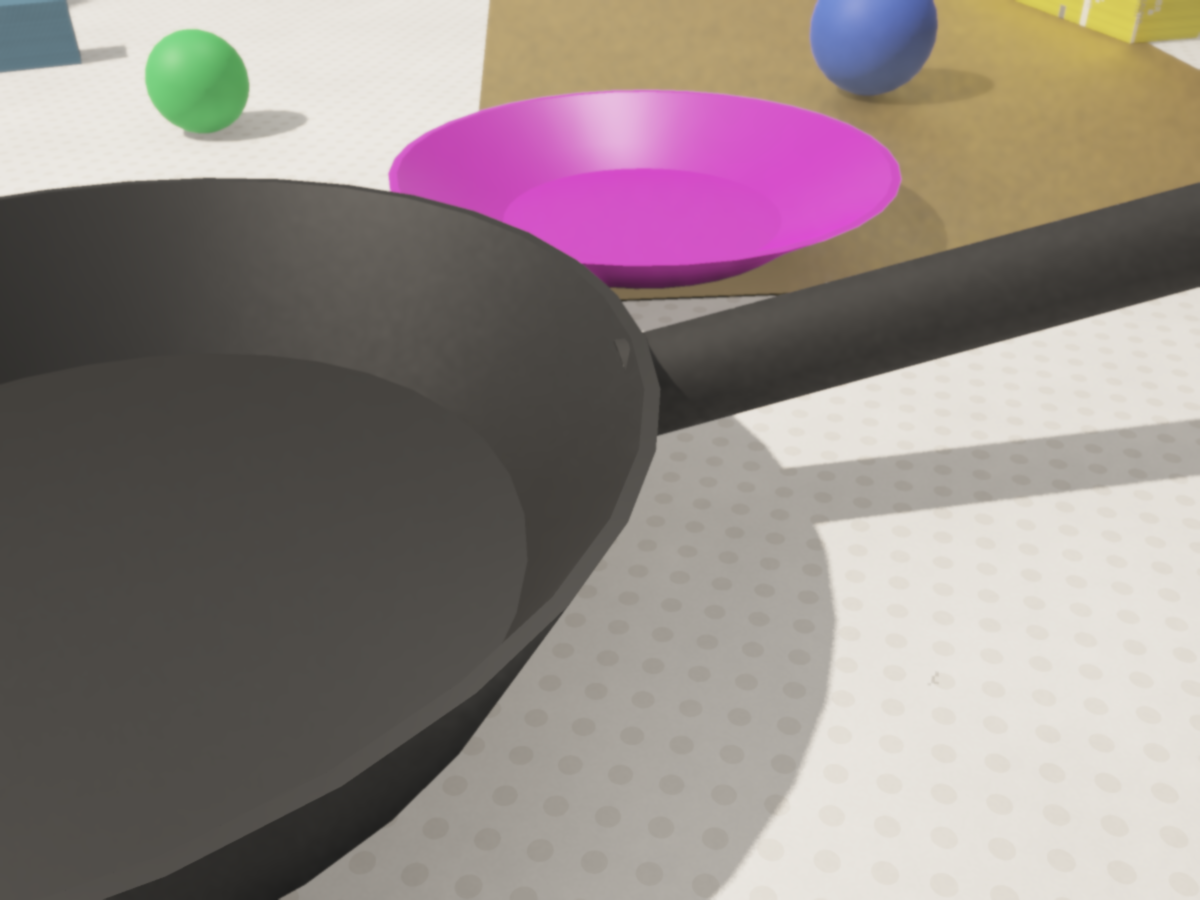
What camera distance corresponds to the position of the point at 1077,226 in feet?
0.749

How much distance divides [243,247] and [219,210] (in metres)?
0.012

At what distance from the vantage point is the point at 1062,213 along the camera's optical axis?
0.394 metres

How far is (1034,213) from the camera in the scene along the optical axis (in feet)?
1.295

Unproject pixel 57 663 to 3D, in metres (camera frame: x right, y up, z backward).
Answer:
(-0.102, -0.040, -0.208)

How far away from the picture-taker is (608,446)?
0.213 metres

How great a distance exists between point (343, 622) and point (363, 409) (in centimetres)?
8.0

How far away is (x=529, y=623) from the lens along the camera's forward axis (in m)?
0.155

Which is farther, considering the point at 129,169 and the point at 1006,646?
the point at 129,169

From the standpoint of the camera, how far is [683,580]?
23.1cm

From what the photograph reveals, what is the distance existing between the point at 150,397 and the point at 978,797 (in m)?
0.220

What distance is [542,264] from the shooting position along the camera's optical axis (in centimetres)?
26.3

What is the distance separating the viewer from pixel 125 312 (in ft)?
1.003

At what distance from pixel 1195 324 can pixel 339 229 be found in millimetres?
247

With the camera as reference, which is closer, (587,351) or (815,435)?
(587,351)

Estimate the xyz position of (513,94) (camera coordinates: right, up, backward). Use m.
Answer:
(-0.041, 0.169, -0.527)

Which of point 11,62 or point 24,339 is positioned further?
point 11,62
